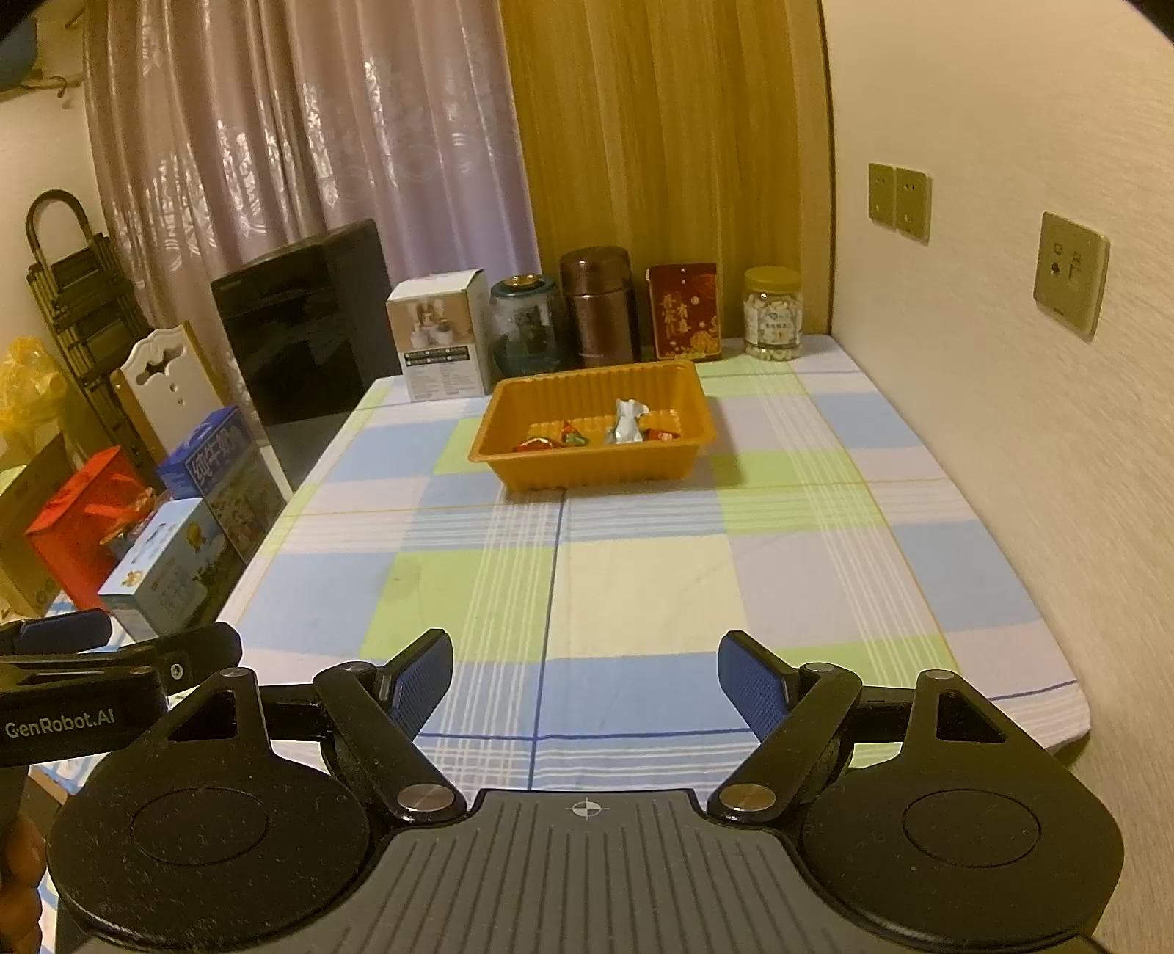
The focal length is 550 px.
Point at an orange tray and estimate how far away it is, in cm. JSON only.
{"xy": [536, 405], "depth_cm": 74.7}
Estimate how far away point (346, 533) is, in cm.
61.1
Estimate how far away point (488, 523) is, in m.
0.596
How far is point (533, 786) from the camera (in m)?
0.352
